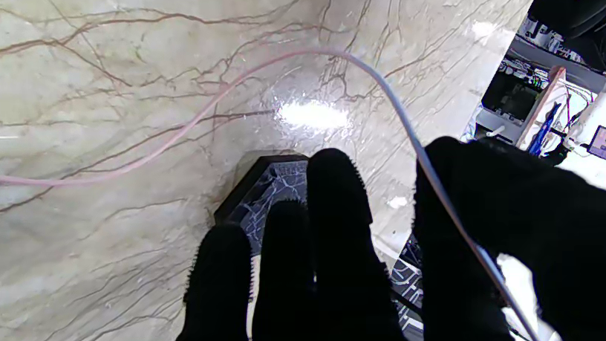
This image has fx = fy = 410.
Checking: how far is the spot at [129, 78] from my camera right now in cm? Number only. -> 19.6
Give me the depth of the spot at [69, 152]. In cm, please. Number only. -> 19.4
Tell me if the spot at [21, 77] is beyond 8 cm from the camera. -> yep
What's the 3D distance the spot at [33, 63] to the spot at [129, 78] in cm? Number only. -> 3.7
